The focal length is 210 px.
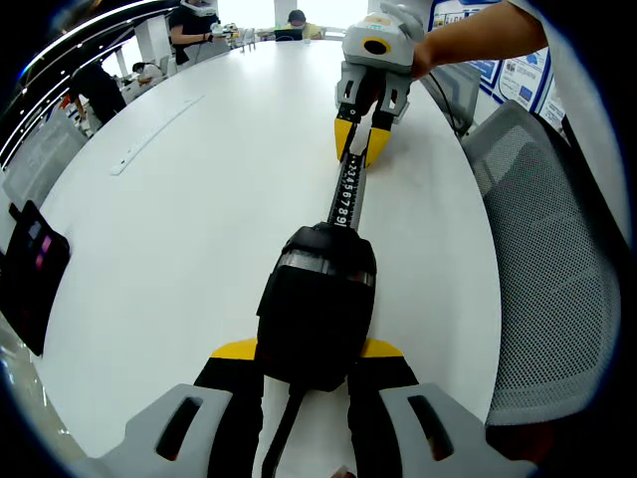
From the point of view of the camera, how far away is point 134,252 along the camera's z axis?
17.3 cm

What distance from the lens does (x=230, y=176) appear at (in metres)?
0.226

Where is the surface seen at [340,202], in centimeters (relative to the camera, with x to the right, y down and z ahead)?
(2.6, -3.7, 19.8)

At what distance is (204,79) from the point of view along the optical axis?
0.497 m

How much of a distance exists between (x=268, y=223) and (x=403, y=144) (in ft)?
0.750

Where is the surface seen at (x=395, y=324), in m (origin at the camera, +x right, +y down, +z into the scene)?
(0.065, 0.065, 0.149)

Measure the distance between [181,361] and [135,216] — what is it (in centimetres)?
19.1

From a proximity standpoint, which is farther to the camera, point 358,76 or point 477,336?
point 358,76

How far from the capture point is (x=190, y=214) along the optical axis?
0.652ft

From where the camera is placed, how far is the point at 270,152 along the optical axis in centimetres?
24.8

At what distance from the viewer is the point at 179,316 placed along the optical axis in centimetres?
14.6

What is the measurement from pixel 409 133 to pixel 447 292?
10.18 inches

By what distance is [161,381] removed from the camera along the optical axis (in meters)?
0.114

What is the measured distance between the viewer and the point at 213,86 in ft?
1.418

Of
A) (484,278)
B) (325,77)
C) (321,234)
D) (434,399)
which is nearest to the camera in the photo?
(434,399)

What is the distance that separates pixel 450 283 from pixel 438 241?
0.148 ft

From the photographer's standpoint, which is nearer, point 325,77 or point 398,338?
point 398,338
